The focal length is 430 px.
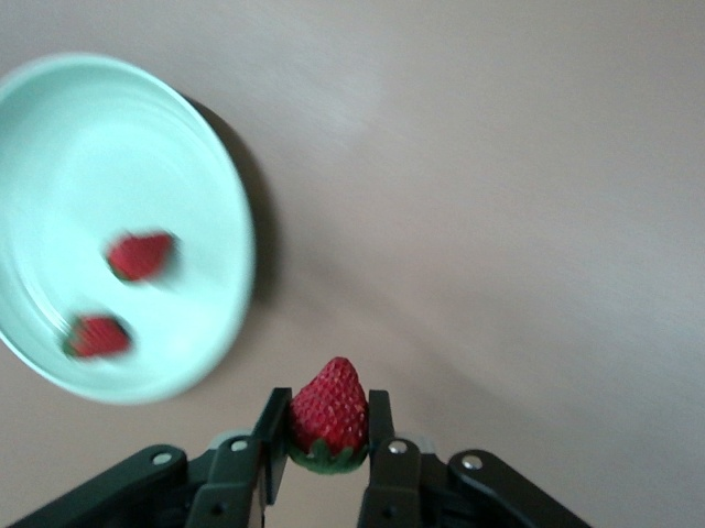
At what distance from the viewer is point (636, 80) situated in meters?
0.20

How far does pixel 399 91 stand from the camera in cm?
22.4

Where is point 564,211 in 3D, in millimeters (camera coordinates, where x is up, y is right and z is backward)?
(29, 106, -217)

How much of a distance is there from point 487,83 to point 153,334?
0.799 feet

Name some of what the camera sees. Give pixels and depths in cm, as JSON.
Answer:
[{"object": "mint-green plate", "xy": [132, 143], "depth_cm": 25.4}, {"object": "red strawberry", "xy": [328, 409], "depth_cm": 13.6}]

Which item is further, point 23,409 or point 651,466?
point 23,409

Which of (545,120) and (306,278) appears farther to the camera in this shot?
(306,278)

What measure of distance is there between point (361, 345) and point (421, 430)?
0.06m

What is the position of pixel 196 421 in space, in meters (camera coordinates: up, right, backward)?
(-0.102, -0.105, -0.281)

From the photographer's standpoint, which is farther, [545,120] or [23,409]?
[23,409]

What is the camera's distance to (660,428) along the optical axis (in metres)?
0.22

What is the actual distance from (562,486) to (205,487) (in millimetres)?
222

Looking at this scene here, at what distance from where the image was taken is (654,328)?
0.22 metres

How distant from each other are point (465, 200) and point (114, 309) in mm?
228

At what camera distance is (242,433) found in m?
0.13

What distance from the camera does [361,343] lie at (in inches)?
9.82

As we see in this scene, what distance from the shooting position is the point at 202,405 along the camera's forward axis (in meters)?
0.28

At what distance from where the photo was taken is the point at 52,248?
276 millimetres
